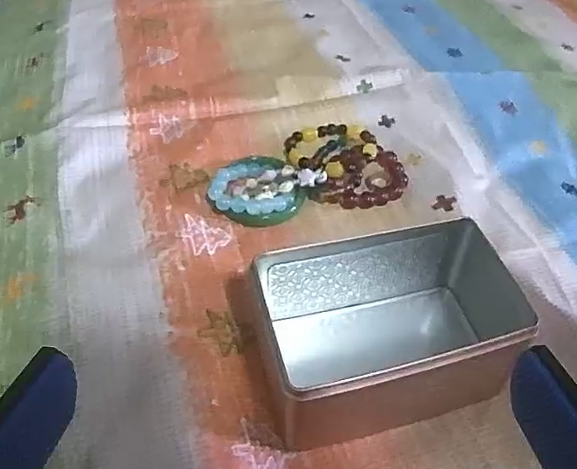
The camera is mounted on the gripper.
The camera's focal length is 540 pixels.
Report the depth value at the open rectangular metal tin at (390, 327). Roughly is fine. Spell it out.
Answer: Thirty-four centimetres.
Say which is nearer to the lens: the surface at (555, 319) or the surface at (50, 164).
Answer: The surface at (555, 319).
Which is the more distant of the striped cloth at (6, 118) and the surface at (473, 286)?
Answer: The striped cloth at (6, 118).
the depth at the surface at (261, 220)? Roughly is fine. Spell it out.
Answer: Forty centimetres.
Estimate how far from the lens the surface at (0, 237) is. Roughly is fine. Spell it out.
Answer: Thirty-seven centimetres.
Which is farther from the spot the photo was taken from, the surface at (256, 343) or the surface at (480, 80)?
Answer: The surface at (480, 80).
